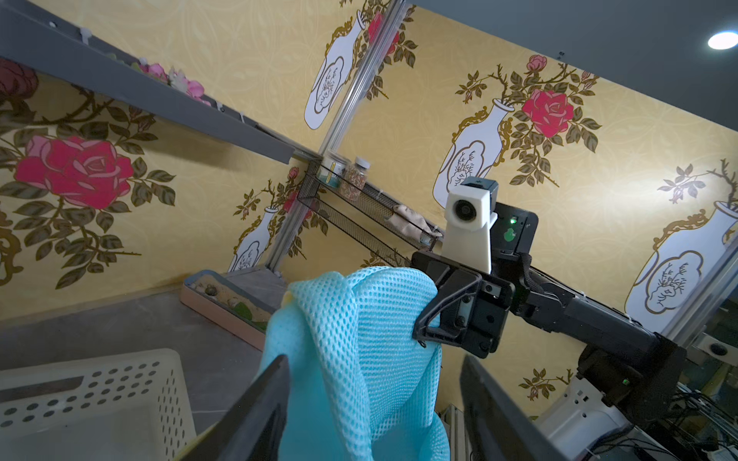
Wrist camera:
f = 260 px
How far from the camera would you say pixel x=132, y=88 is? (in mm) Number only.

263

Checking: how far is pixel x=421, y=135 from my camera right now? (in mm) Number only.

817

Distance from pixel x=584, y=105 to pixel x=378, y=286? (in mm) Number only.

847

How far is it from pixel x=195, y=383 over to pixel x=249, y=438? (in mm) Number only.

509

Pixel x=378, y=286 or pixel x=195, y=383: which one is farther away from the camera?

pixel x=195, y=383

What's the depth to pixel x=584, y=105? (in mm) Number only.

690

Range to pixel x=509, y=420? (in mm) Number only.

64

